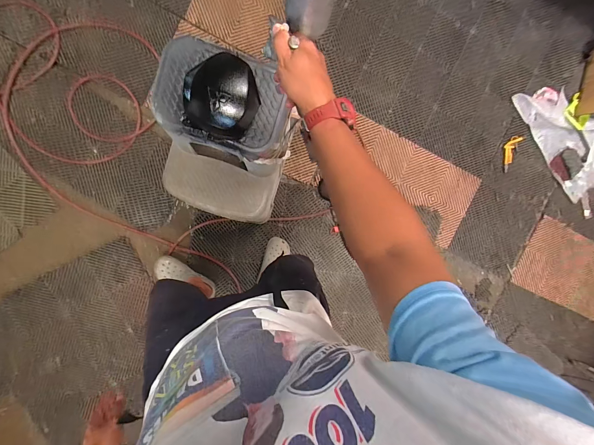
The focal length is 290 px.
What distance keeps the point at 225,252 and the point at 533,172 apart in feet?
5.266

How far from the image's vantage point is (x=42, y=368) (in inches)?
52.15

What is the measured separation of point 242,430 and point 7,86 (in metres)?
1.631

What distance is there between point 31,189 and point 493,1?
2298 millimetres

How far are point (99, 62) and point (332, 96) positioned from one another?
1302mm

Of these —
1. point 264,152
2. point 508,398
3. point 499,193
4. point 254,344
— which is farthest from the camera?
point 499,193

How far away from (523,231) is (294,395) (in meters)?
1.780

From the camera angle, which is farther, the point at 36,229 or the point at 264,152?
the point at 36,229

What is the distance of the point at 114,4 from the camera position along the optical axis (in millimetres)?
1195

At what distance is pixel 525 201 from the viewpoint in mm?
1522

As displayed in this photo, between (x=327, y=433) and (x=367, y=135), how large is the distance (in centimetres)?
135.8

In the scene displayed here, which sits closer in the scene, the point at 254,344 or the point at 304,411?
the point at 304,411

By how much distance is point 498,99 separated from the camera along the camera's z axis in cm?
144.8

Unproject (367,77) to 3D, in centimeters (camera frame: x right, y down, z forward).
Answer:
(33.4, -68.9, 137.8)

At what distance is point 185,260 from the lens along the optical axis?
4.484ft

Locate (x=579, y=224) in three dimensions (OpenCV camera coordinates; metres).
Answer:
(1.548, 0.012, 1.591)

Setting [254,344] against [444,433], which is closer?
[444,433]

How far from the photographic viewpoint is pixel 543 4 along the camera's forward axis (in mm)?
1364

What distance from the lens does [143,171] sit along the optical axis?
4.243ft

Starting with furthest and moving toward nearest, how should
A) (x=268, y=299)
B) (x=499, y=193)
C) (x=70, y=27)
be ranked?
(x=499, y=193)
(x=70, y=27)
(x=268, y=299)

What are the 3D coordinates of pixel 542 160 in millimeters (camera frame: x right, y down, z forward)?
(1253, -319, 1482)

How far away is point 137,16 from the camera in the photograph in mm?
1210

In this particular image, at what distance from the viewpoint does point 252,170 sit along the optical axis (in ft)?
3.352
